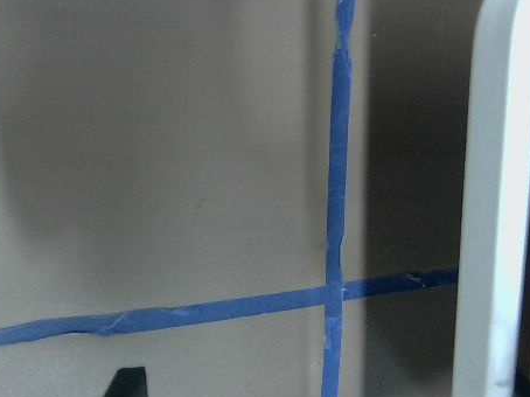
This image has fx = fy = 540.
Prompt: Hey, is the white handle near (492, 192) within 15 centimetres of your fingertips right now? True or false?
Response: true

